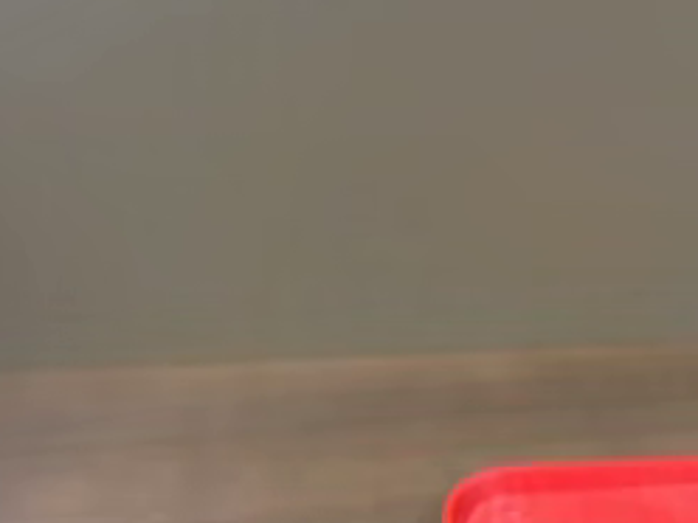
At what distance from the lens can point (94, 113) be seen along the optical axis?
2.327 ft

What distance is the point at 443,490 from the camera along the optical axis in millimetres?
624

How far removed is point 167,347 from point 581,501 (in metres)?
0.371

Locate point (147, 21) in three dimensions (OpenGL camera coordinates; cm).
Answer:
(-13.6, 16.8, -67.7)

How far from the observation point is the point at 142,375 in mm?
789

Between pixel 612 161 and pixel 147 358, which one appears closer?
pixel 612 161

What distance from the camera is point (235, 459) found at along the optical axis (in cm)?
67.6

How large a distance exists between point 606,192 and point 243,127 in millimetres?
287

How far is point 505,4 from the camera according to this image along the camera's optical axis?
0.659m

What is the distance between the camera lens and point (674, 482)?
1.959 ft

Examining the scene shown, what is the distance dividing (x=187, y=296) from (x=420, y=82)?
0.842ft

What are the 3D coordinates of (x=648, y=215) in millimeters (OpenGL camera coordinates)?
(248, 38, -727)

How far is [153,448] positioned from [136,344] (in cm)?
12.3

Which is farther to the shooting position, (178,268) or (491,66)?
(178,268)

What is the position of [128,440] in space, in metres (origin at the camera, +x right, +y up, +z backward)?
(-0.155, -0.130, -0.709)

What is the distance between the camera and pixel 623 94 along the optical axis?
2.245ft

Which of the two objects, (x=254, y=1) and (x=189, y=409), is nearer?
(x=254, y=1)

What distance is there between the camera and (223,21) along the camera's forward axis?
67.4 centimetres

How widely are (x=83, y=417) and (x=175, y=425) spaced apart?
0.243 feet

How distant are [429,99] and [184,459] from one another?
1.034 ft

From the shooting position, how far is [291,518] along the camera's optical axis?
61.3 cm
